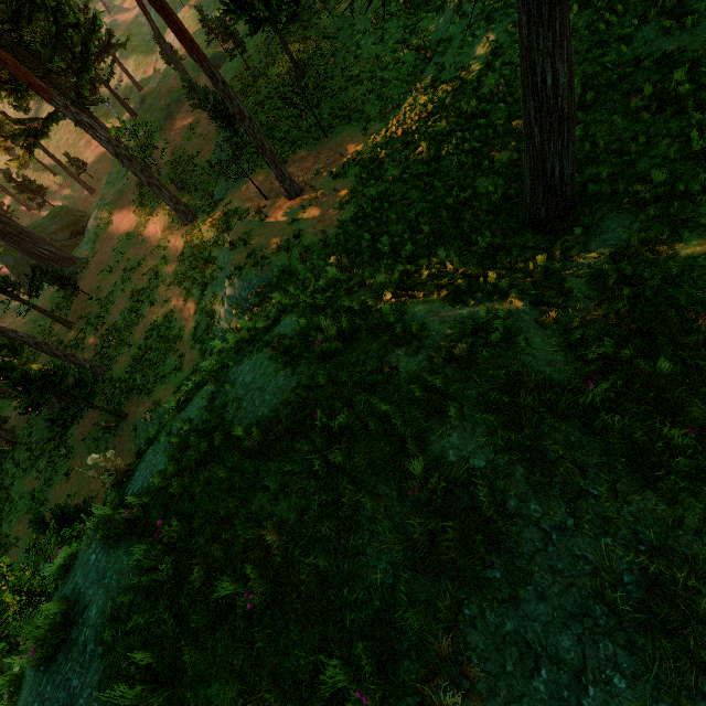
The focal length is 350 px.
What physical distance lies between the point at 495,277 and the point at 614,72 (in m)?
7.03

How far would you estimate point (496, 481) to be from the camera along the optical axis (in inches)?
130

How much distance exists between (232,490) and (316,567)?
1.59m

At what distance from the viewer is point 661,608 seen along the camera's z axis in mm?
2342

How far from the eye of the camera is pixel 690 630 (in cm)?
227

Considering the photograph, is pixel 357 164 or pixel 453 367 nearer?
pixel 453 367

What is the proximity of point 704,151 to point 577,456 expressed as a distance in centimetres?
736

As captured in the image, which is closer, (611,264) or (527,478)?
(527,478)

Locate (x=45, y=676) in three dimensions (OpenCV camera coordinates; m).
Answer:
(-3.66, 3.86, 4.21)

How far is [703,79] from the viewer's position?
7.17 meters

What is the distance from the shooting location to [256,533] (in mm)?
3844

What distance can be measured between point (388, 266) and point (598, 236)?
14.6ft

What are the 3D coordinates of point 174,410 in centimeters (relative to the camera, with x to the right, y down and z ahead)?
(-378, 123, 749)

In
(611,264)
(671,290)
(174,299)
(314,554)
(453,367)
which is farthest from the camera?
(174,299)

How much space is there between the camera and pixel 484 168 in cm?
1017

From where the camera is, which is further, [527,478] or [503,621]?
[527,478]

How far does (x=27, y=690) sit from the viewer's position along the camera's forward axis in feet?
14.3

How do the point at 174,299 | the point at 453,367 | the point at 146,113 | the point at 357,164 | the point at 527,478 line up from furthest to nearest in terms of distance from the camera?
the point at 146,113 > the point at 174,299 > the point at 357,164 > the point at 453,367 > the point at 527,478

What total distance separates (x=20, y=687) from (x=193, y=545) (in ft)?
12.1

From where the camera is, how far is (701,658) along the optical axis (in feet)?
7.18

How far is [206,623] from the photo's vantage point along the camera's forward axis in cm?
360

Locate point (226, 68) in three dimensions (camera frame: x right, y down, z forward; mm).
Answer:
(-11316, -25448, 31625)

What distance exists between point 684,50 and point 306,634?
12.8 meters
